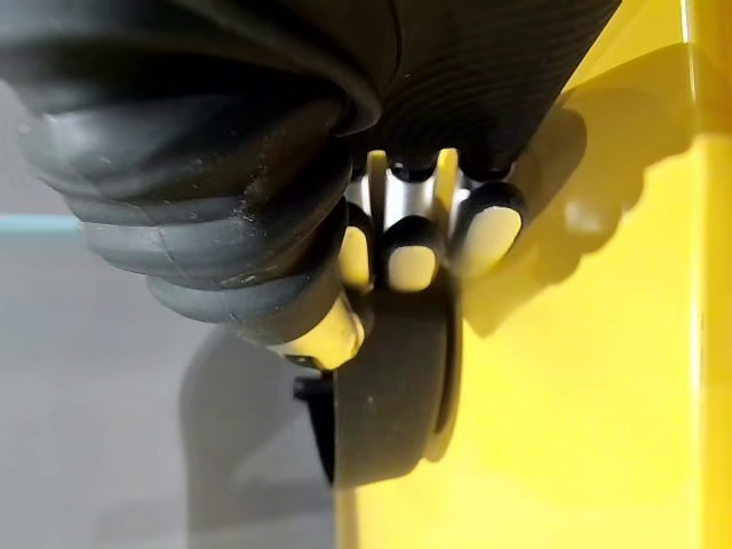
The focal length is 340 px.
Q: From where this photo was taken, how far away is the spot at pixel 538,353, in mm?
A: About 145 mm.
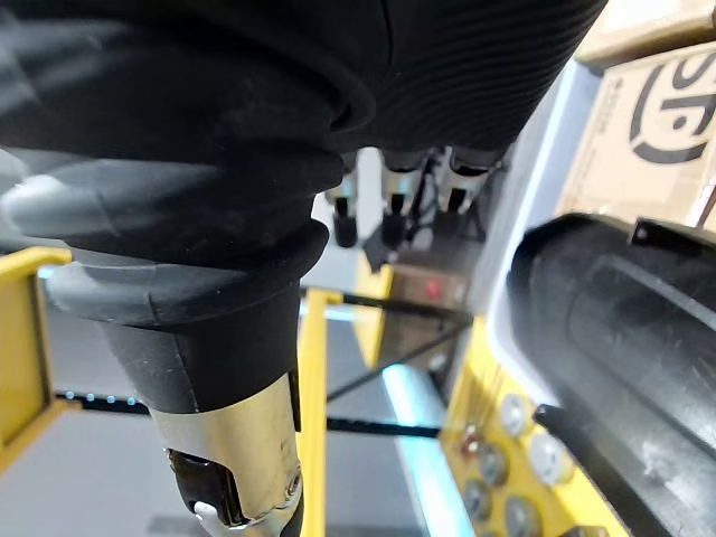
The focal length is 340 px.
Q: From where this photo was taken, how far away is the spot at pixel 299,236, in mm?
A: About 69 mm.
